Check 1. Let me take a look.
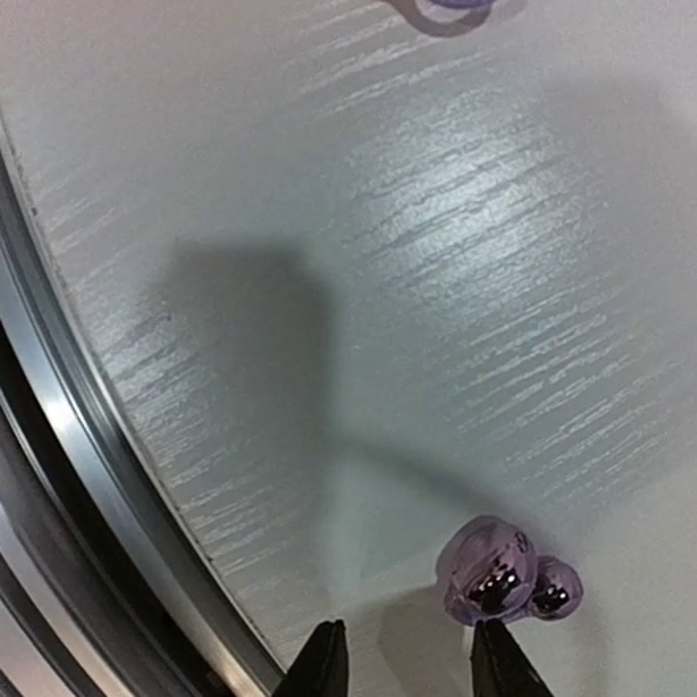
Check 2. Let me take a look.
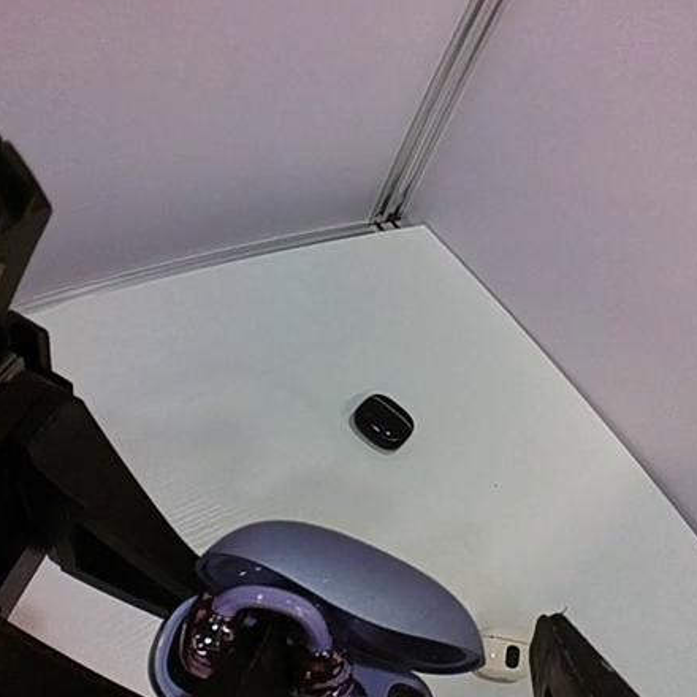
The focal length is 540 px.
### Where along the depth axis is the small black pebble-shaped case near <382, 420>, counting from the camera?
Around 0.495 meters.

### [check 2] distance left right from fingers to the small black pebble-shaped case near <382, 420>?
Left by 0.018 meters.

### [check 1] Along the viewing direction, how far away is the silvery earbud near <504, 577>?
Around 0.097 meters.

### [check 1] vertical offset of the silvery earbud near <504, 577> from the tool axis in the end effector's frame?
Up by 0.009 meters.

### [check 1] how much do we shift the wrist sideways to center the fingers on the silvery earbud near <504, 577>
Right by 0.018 meters.

